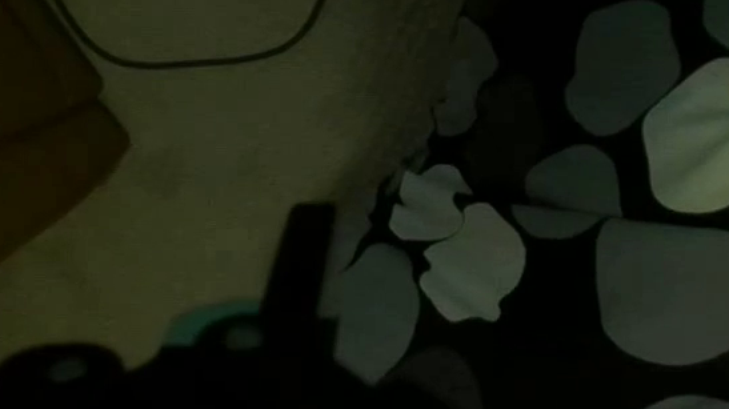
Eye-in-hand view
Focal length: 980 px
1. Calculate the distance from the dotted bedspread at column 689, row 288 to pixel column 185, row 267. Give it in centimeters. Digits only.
105.0
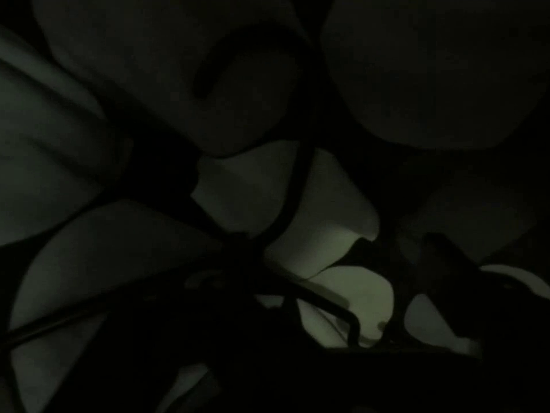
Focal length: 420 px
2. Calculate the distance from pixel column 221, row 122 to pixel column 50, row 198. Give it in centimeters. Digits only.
6.7
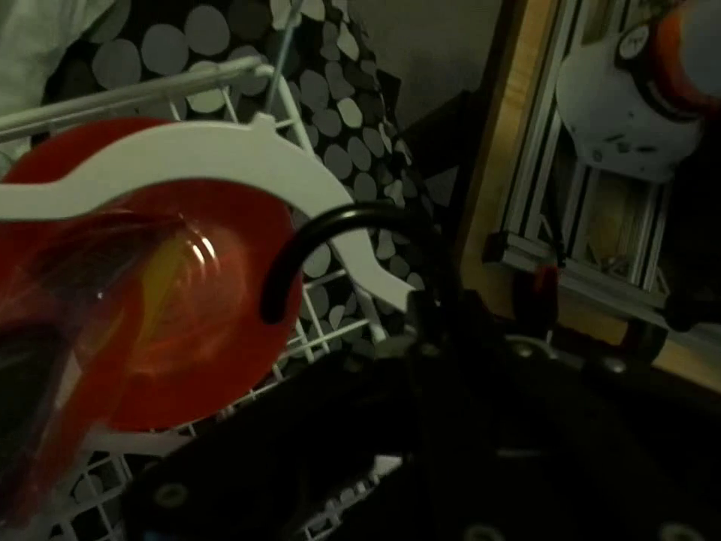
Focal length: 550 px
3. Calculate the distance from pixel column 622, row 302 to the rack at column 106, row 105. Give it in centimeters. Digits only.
70.3
